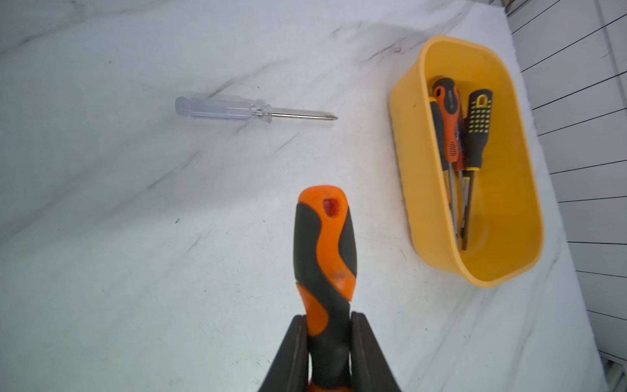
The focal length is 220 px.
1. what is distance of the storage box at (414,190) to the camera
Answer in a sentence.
Relative to the camera, the storage box at (414,190) sits at a depth of 23.4 cm.
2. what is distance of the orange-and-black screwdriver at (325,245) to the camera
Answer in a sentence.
Relative to the camera, the orange-and-black screwdriver at (325,245) sits at a depth of 7.6 cm.
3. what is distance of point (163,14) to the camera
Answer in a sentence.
Relative to the camera, point (163,14) sits at a depth of 18.9 cm.
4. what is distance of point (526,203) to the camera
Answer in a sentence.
Relative to the camera, point (526,203) sits at a depth of 25.8 cm.
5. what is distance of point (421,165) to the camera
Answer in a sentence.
Relative to the camera, point (421,165) sits at a depth of 21.8 cm.
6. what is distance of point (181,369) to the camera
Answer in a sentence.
Relative to the camera, point (181,369) sits at a depth of 16.6 cm.
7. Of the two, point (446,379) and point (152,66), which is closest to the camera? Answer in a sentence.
For point (446,379) versus point (152,66), closer to the camera is point (152,66).
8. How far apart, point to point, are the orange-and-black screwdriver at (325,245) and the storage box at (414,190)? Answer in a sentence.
The real-world distance between the orange-and-black screwdriver at (325,245) and the storage box at (414,190) is approximately 19.1 cm.
